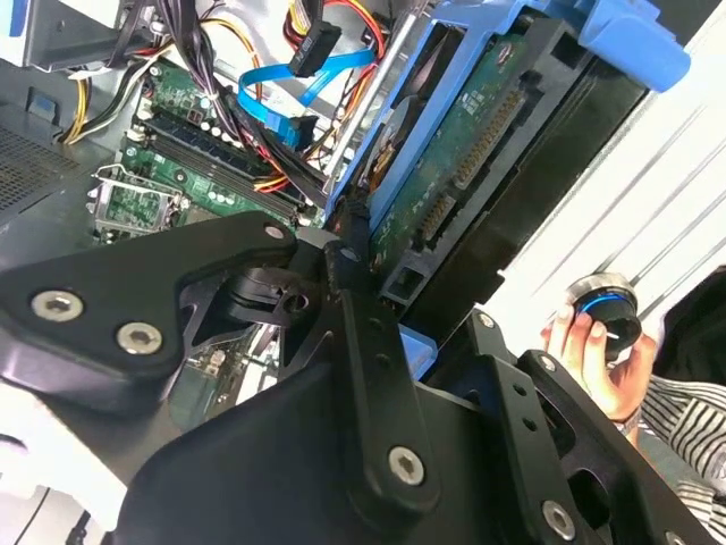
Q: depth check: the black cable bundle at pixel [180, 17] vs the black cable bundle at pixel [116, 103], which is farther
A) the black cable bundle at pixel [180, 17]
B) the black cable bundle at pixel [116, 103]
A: B) the black cable bundle at pixel [116, 103]
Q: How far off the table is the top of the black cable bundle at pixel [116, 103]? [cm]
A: 2.0 cm.
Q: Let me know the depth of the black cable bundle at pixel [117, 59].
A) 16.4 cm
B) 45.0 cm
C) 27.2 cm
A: C) 27.2 cm
